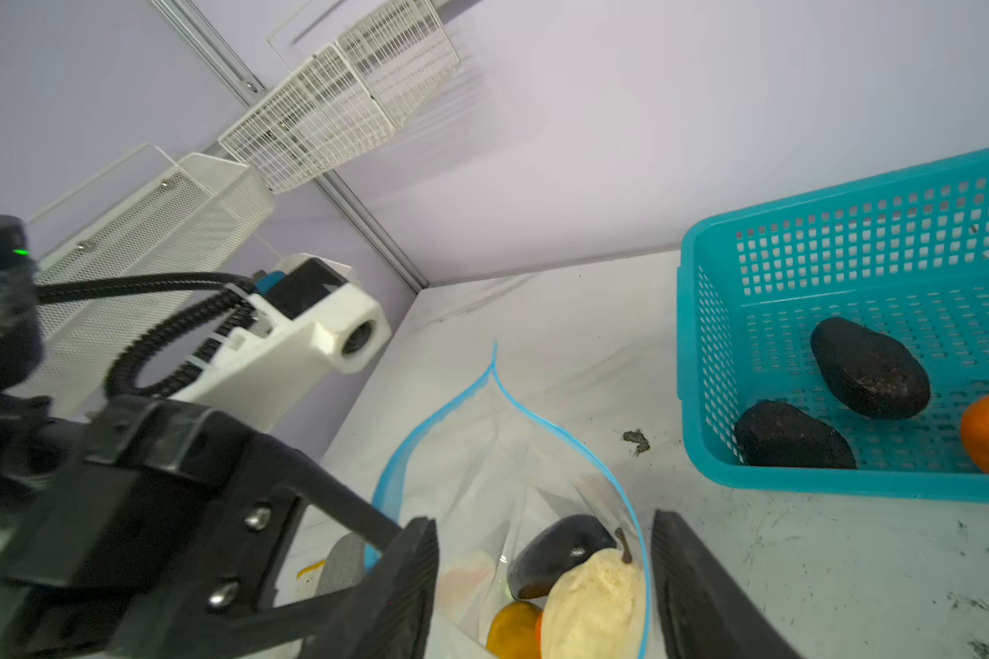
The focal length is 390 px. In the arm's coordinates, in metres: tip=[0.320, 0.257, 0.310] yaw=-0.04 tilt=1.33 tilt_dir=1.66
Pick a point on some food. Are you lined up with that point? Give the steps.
Food: at (876, 378)
Where the gripper would land if lowered straight down: below the picture
Error right in the picture ≈ 0.168 m
Error up in the picture ≈ 0.147 m
Picture right, in the arm's axes = (cos(yaw), sin(yaw)) = (cos(-0.04), sin(-0.04)) = (0.999, -0.040)
Picture up, in the arm's axes = (-sin(yaw), cos(yaw)) = (0.040, 0.999)
Move = error right × picture right + error up × picture up = 0.168 × (0.999, -0.040) + 0.147 × (0.040, 0.999) = (0.174, 0.140) m
Goal = tip + move = (0.320, 0.257) + (0.174, 0.140) = (0.494, 0.397) m
Distance to move = √(0.174² + 0.140²) = 0.223 m
Lined up (within 0.02 m)? 0.223 ≥ 0.02, so no
